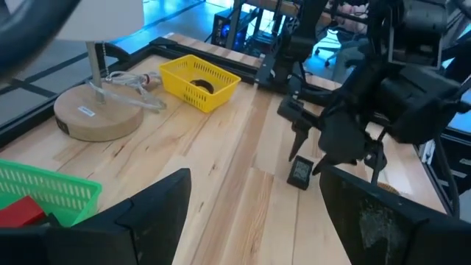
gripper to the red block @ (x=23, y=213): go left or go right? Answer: That's left.
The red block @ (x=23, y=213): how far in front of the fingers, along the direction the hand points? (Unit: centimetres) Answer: The red block @ (x=23, y=213) is 12.7 centimetres ahead.
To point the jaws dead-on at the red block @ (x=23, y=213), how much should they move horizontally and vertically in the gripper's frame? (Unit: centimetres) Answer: Move the gripper 25.6 centimetres left and 12.2 centimetres down.
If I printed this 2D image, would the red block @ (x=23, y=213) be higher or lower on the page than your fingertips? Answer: The red block @ (x=23, y=213) is lower in the 2D image.
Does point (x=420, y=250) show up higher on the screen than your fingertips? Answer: No.
